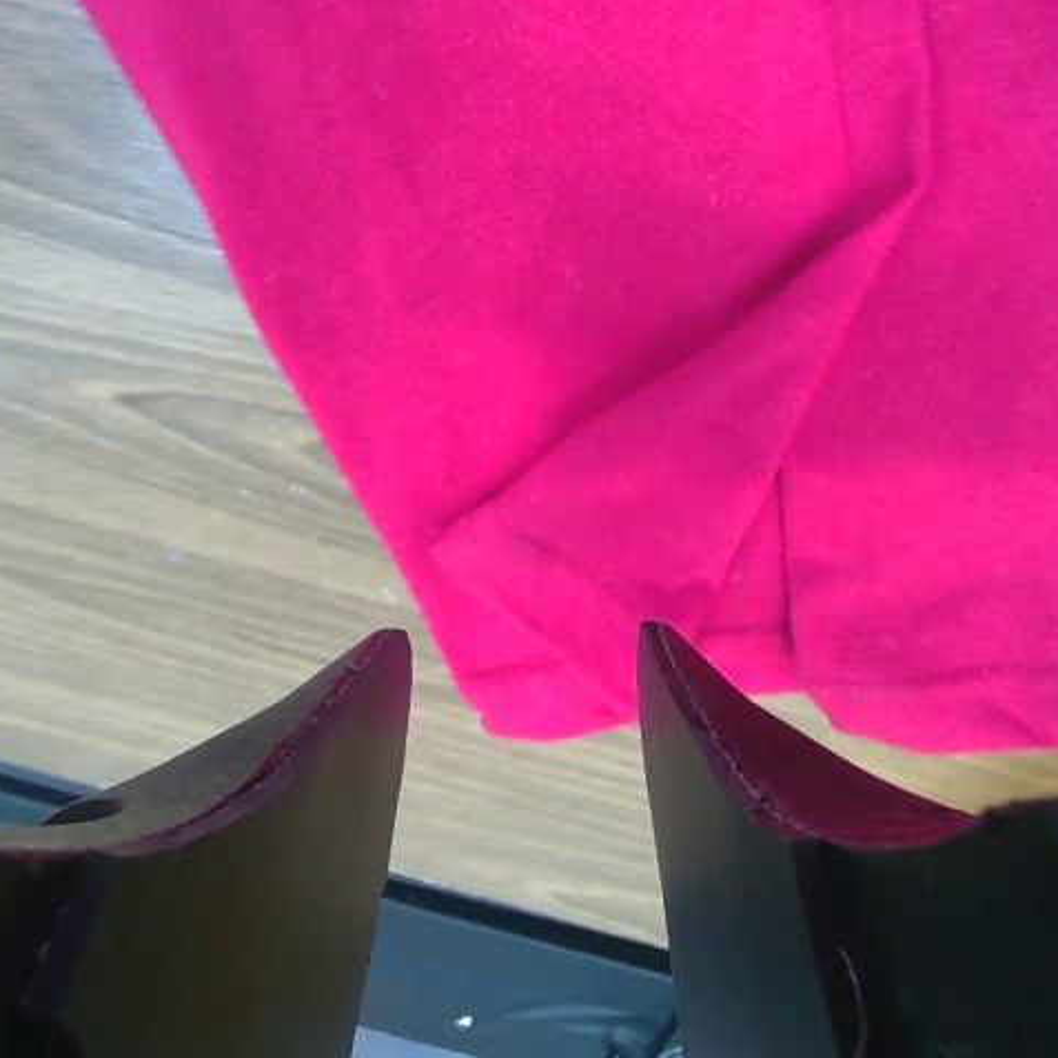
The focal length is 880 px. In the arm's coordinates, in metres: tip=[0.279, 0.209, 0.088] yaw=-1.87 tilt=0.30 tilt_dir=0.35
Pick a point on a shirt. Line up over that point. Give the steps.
Shirt: pixel (726, 285)
Going straight down, the gripper lands at: (574, 469)
Offset right in the picture ≈ 0.028 m
Offset up in the picture ≈ 0.043 m
Picture right, in the arm's axes = (cos(yaw), sin(yaw)) = (cos(-1.87), sin(-1.87)) = (-0.295, -0.956)
Picture up, in the arm's axes = (-sin(yaw), cos(yaw)) = (0.956, -0.295)
Move = offset right · picture right + offset up · picture up = 0.028 · (-0.295, -0.956) + 0.043 · (0.956, -0.295) = (0.033, -0.039) m
Goal = tip + move = (0.279, 0.209) + (0.033, -0.039) = (0.312, 0.170) m
Length of the move = √(0.033² + (-0.039)²) = 0.051 m
Already lined up (within 0.02 m)? 0.051 ≥ 0.02, so no
